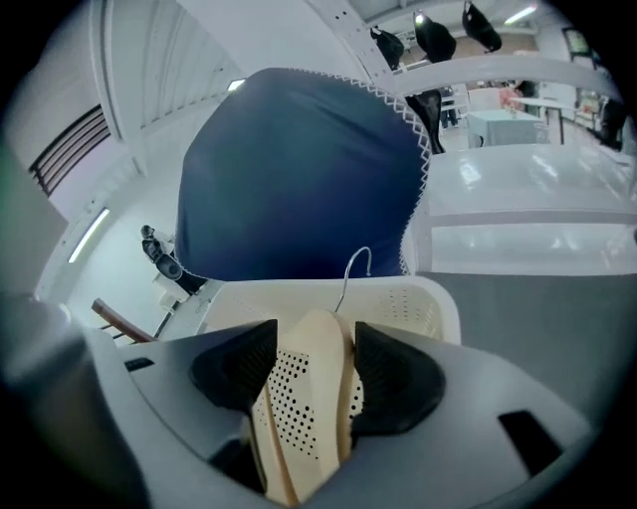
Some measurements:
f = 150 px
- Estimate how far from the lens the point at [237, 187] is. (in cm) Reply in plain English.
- The scene depth at the point at [237, 187] is 20.4 cm.
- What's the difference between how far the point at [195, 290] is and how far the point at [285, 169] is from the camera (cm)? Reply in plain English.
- The depth offset of the point at [195, 290] relative to the point at [285, 169] is 207.1 cm.
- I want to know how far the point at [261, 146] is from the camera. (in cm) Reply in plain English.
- The estimated depth of the point at [261, 146] from the camera is 16.7 cm.
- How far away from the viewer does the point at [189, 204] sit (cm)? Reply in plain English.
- The scene depth at the point at [189, 204] is 24.0 cm.
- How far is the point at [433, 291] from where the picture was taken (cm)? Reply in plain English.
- The camera sees the point at [433, 291] at a depth of 8.7 cm.
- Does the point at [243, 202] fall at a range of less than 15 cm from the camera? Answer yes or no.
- no
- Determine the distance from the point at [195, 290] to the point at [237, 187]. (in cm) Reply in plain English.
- In the real scene, the point at [195, 290] and the point at [237, 187] are separated by 302.1 cm, point to point.
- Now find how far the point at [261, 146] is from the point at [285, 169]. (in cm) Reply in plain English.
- The distance of the point at [285, 169] from the point at [261, 146] is about 4.7 cm.
